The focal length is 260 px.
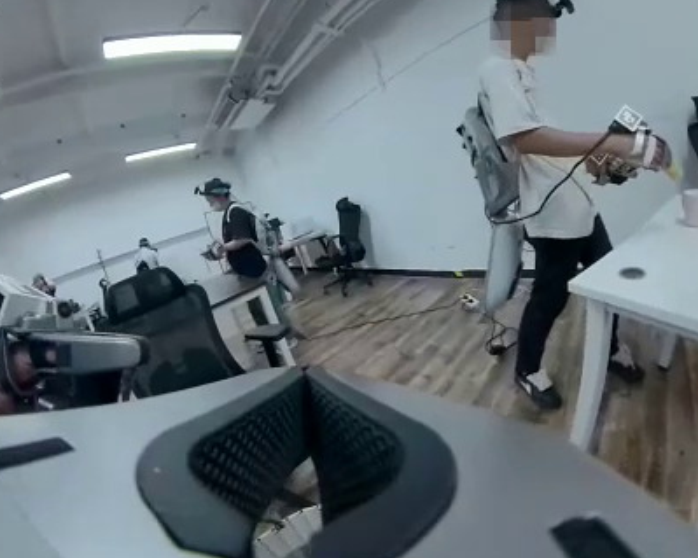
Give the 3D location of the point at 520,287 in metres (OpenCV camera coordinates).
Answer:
(1.458, 0.105, 2.121)

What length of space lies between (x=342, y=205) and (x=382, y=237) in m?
0.67

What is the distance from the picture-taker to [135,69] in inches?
75.05

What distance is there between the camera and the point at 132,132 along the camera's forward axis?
10.456 ft

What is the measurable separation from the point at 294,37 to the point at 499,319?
3664 millimetres

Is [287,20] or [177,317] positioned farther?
[287,20]

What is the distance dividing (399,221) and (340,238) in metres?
0.79

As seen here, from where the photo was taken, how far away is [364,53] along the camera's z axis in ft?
7.48

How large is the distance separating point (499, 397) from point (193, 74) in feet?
14.05

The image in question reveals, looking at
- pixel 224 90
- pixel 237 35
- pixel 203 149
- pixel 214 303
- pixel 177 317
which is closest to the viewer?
pixel 177 317

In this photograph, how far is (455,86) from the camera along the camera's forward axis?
1.92 meters

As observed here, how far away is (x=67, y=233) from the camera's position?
3.26 m

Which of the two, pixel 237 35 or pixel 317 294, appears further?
pixel 317 294

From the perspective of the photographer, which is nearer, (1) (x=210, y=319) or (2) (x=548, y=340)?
(1) (x=210, y=319)

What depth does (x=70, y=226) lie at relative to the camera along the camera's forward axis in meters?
3.29

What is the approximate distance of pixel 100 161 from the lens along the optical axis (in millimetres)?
3378

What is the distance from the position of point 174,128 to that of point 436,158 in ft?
14.90

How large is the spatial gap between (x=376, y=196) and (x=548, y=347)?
232.8 centimetres

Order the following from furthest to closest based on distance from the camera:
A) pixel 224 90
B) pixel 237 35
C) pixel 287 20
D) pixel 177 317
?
1. pixel 224 90
2. pixel 287 20
3. pixel 237 35
4. pixel 177 317

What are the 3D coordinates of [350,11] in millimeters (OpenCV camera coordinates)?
(106, -2428, 1724)

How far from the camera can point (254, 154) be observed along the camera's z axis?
4637mm

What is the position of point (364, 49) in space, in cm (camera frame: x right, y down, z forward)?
(25.1, -245.4, 226.0)

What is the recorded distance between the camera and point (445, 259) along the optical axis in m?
2.80
